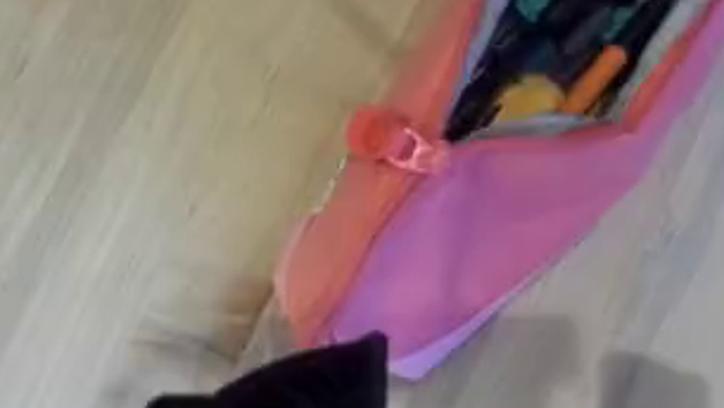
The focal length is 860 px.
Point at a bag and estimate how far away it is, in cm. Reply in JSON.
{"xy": [466, 198], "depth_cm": 28.2}
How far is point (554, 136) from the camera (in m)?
0.283
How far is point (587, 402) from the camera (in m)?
0.366
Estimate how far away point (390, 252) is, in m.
0.287
